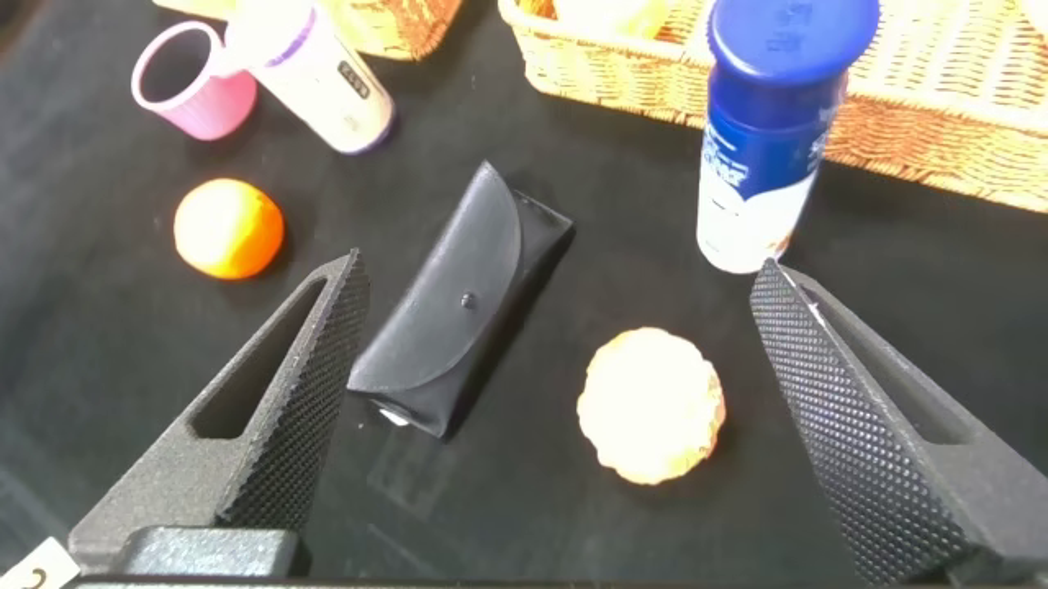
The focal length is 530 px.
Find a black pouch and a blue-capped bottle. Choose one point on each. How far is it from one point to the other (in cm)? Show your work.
Black pouch: at (496, 252), depth ~ 33.2 cm
Blue-capped bottle: at (788, 43), depth ~ 16.1 cm
Gap in the image plane ~ 10.8 cm
Depth gap = 33.2 - 16.1 = 17.1 cm
Straight-line distance = sqrt(gap in the image plane**2 + depth gap**2) = sqrt(10.8**2 + 17.1**2) = 20.2 cm
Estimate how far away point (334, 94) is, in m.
0.369
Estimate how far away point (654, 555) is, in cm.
27.6
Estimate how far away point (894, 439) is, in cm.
7.8
